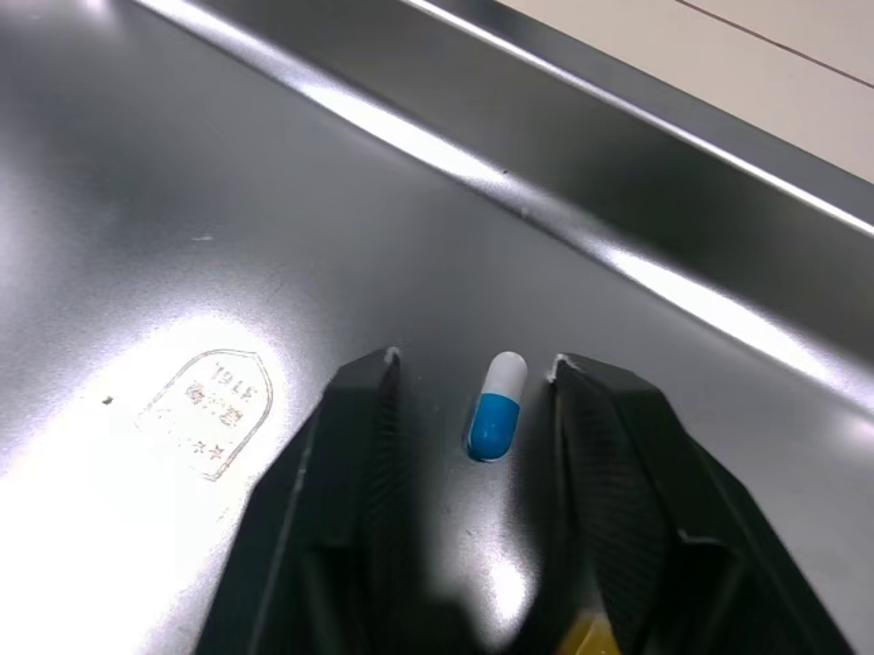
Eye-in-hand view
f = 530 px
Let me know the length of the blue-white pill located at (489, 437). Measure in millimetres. 23 millimetres
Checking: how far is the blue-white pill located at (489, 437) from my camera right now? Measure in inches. 3.9 inches
